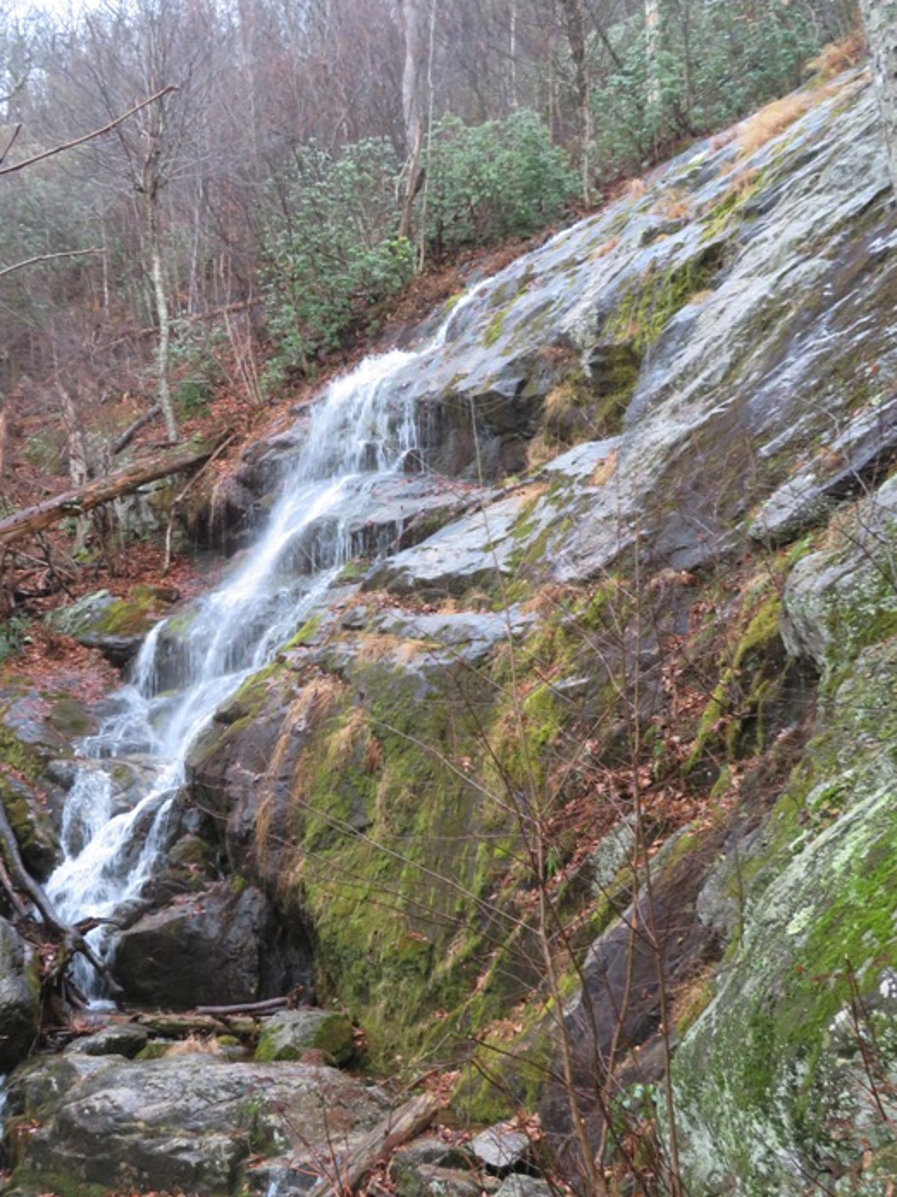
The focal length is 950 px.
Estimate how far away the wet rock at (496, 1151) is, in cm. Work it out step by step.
Endpoints: (470, 1148), (531, 1148)
Actual size ≈ 23.9 cm
Size in the image = 531 - 470 = 61 px
Distance from the camera = focal length · actual size / size in the image = 950 · 23.9 / 61 = 372.2 cm
